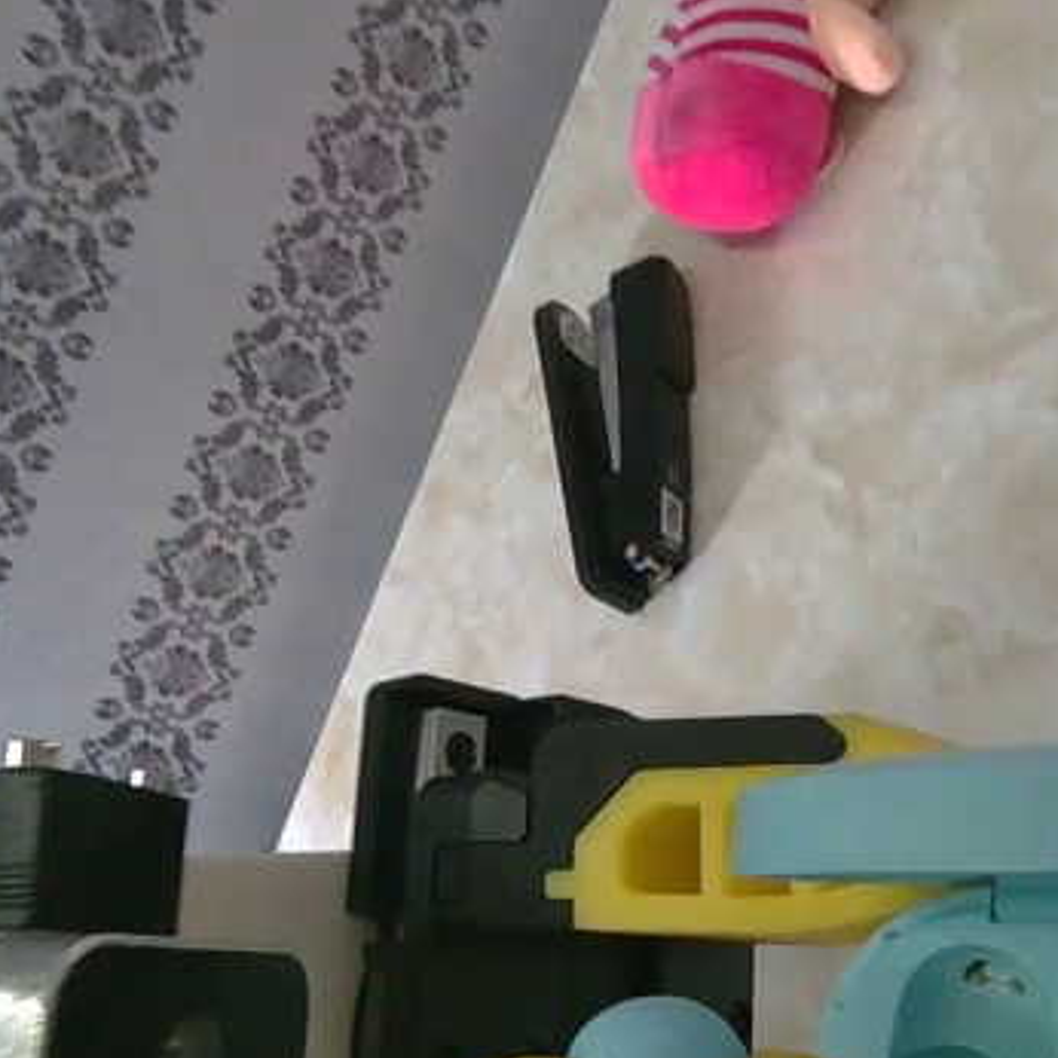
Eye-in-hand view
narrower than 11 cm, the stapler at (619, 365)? Yes.
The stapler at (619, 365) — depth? Its depth is about 50.6 cm.
